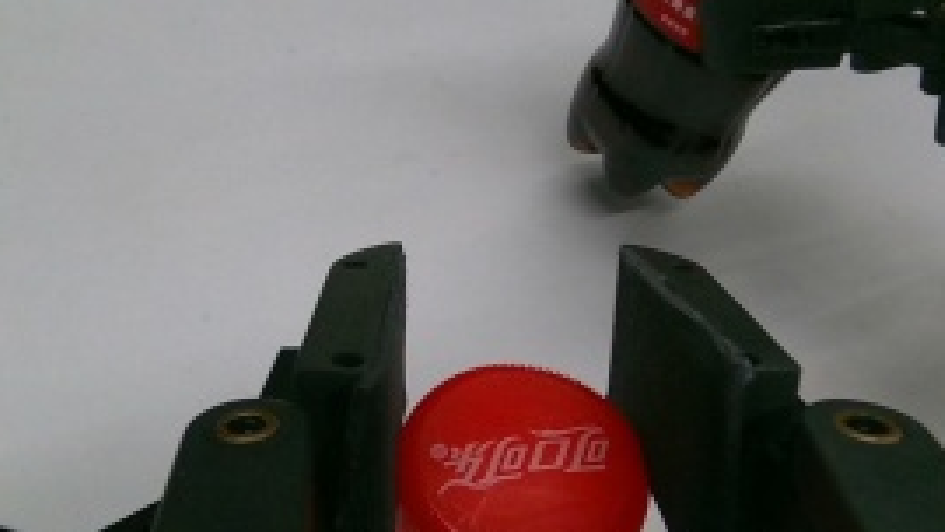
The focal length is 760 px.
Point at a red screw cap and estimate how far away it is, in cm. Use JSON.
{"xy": [523, 495], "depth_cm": 8.8}
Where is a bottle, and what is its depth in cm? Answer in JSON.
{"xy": [670, 50], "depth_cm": 23.9}
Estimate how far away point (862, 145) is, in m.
0.385
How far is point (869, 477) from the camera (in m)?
0.066
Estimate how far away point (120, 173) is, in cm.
26.4
